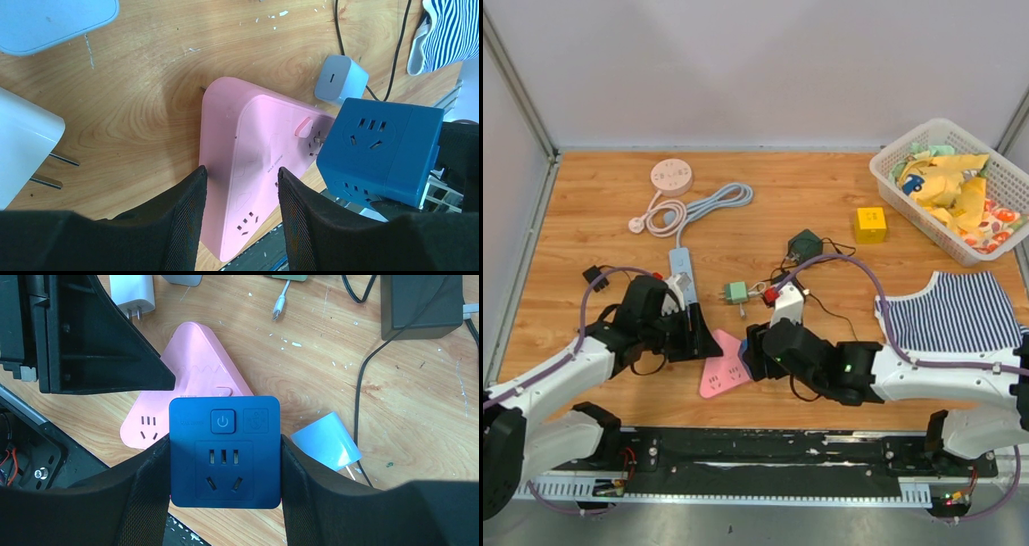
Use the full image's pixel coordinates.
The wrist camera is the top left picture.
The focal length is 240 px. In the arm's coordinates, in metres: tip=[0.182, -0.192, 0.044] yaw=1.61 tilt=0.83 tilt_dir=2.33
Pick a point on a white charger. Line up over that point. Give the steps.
White charger: pixel (22, 141)
Going straight down, the gripper lands at: (242, 168)
Gap right in the picture ≈ -0.096 m
Gap up in the picture ≈ 0.037 m
Picture right, in the arm's axes = (cos(yaw), sin(yaw)) = (cos(1.61), sin(1.61)) = (-0.039, 0.999)
Picture up, in the arm's axes = (-sin(yaw), cos(yaw)) = (-0.999, -0.039)
Move = gap right * picture right + gap up * picture up = -0.096 * (-0.039, 0.999) + 0.037 * (-0.999, -0.039) = (-0.033, -0.097) m
Target = tip + move = (0.182, -0.192) + (-0.033, -0.097) = (0.149, -0.289) m
Distance to move = sqrt((-0.033)^2 + (-0.097)^2) = 0.102 m
Lined up to begin with (within 0.02 m)? 0.102 >= 0.02, so no
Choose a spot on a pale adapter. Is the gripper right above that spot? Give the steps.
Pale adapter: pixel (340, 79)
Going straight down, the gripper lands at: (242, 168)
Gap right in the picture ≈ 0.121 m
Gap up in the picture ≈ 0.043 m
Picture right, in the arm's axes = (cos(yaw), sin(yaw)) = (cos(1.61), sin(1.61)) = (-0.039, 0.999)
Picture up, in the arm's axes = (-sin(yaw), cos(yaw)) = (-0.999, -0.039)
Move = gap right * picture right + gap up * picture up = 0.121 * (-0.039, 0.999) + 0.043 * (-0.999, -0.039) = (-0.048, 0.119) m
Target = tip + move = (0.182, -0.192) + (-0.048, 0.119) = (0.134, -0.073) m
Distance to move = sqrt((-0.048)^2 + 0.119^2) = 0.128 m
Lined up (within 0.02 m)? 0.128 >= 0.02, so no
